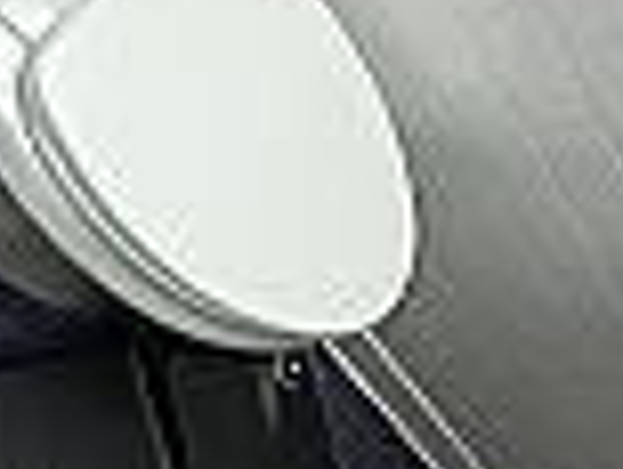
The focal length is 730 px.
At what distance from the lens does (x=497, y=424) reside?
1.289 m

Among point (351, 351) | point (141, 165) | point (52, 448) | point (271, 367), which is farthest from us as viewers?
point (351, 351)

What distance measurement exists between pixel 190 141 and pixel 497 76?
347 millimetres

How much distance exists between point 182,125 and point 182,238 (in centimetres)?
10.0

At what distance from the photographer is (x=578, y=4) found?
68.5 cm

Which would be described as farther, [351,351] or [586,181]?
[351,351]

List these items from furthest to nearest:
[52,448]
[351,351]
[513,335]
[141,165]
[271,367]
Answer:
[351,351] > [513,335] > [271,367] > [52,448] > [141,165]

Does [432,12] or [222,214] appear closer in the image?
[222,214]

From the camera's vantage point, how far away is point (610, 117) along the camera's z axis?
0.748 metres

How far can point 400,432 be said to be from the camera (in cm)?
145.9

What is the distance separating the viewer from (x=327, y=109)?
2.486 feet

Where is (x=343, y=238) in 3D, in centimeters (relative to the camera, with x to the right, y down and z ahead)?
(3.2, 0.5, 74.7)

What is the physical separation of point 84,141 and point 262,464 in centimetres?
46.5

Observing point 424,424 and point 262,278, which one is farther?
point 424,424

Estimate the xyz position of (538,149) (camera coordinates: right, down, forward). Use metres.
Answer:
(0.250, -0.093, 0.822)

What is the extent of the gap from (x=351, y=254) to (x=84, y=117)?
1.005ft

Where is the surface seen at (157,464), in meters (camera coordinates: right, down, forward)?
(-0.172, 0.258, 0.790)

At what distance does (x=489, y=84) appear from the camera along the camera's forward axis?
31.35 inches

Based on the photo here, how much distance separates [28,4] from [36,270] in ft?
1.598

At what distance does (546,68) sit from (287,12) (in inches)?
10.46

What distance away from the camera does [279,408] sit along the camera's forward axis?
2.914 feet

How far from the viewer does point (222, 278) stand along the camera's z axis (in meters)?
0.638

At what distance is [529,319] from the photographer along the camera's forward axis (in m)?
1.037
